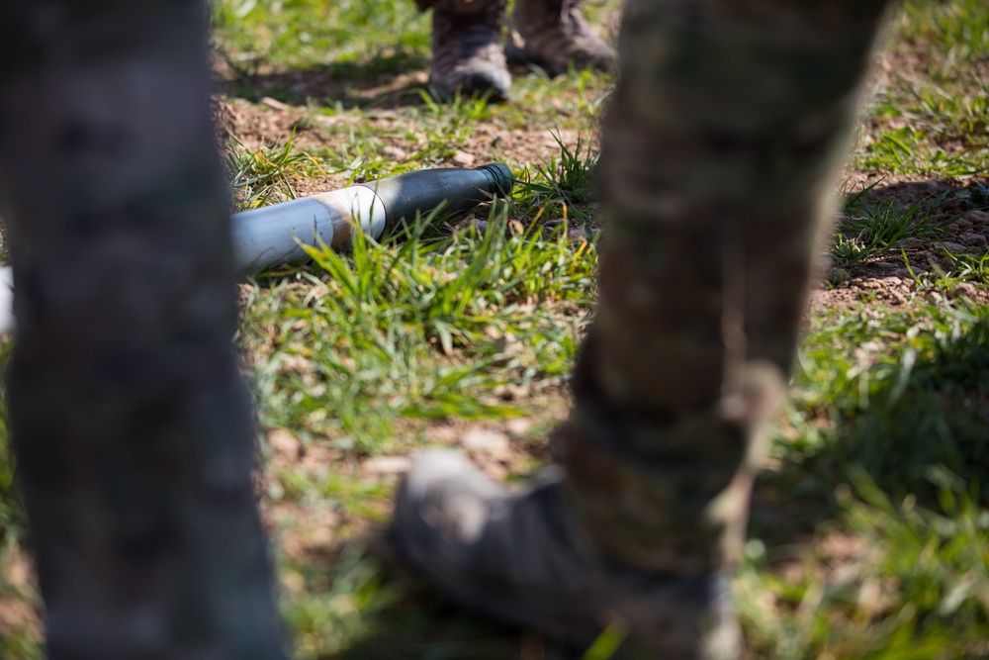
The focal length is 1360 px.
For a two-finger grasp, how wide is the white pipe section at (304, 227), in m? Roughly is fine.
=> Around 0.1m across.
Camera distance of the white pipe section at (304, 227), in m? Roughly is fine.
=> About 2.2m.
